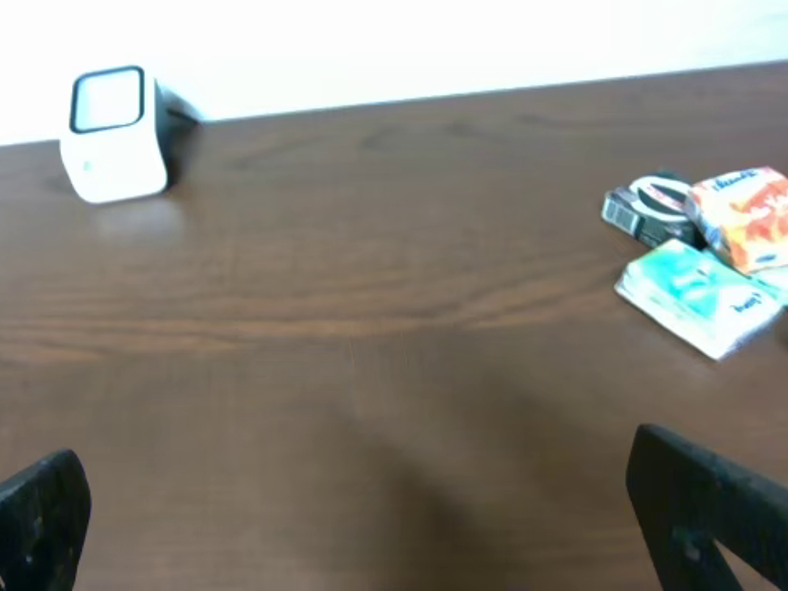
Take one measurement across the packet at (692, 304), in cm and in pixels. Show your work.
True span ~ 5.3 cm
Edges: (673, 332), (721, 263)
Span in the image = sqrt((721 - 673)**2 + (332 - 263)**2) = 84 px
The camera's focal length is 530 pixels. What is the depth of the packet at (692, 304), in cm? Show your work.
Distance = focal length * true span / span in the image = 530 * 5.3 / 84 = 33.4 cm
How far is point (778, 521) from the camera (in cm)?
6.2
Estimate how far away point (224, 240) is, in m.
0.456
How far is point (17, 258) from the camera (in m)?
0.471
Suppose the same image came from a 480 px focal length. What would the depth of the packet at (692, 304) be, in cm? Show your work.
Distance = focal length * true span / span in the image = 480 * 5.3 / 84 = 30.3 cm
